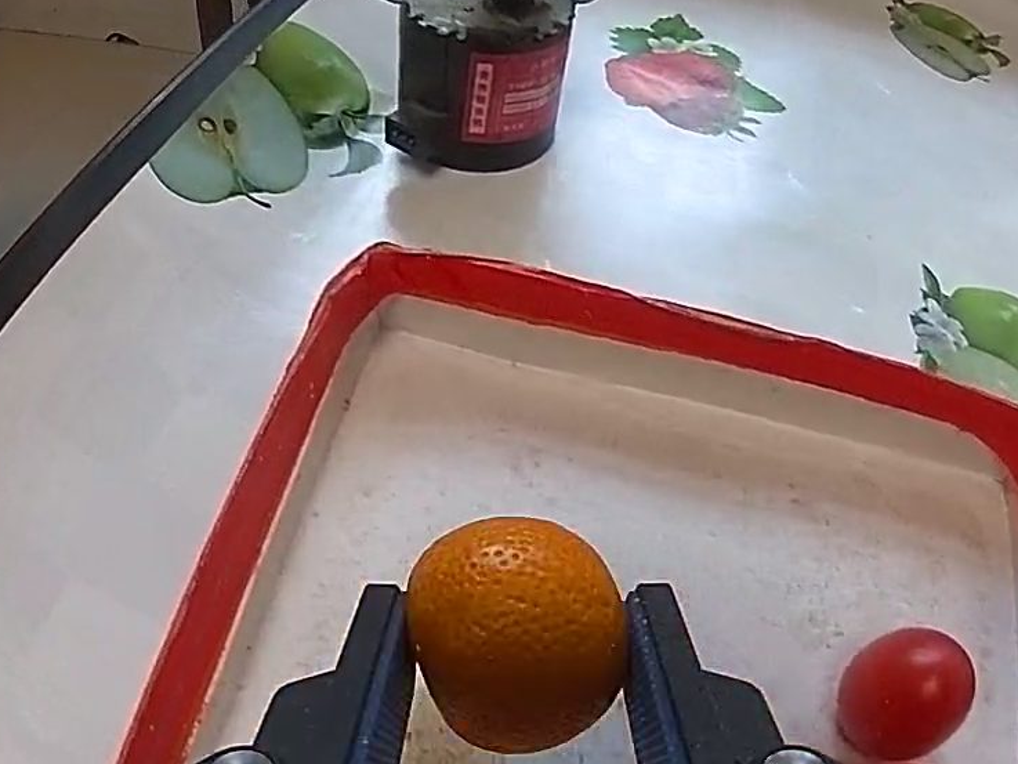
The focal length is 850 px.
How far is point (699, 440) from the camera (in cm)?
22.3
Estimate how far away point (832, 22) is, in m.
0.388
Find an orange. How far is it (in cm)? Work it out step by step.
Location: (514, 608)
Endpoints: (418, 658), (622, 607)
Size in pixels = sqrt((622 - 418)**2 + (658 - 607)**2) = 210 px
Actual size ~ 2.8 cm
Distance = focal length * actual size / size in pixels = 850 * 2.8 / 210 = 11.3 cm
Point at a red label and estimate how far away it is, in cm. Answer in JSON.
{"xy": [514, 91], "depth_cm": 26.0}
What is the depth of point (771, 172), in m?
0.302
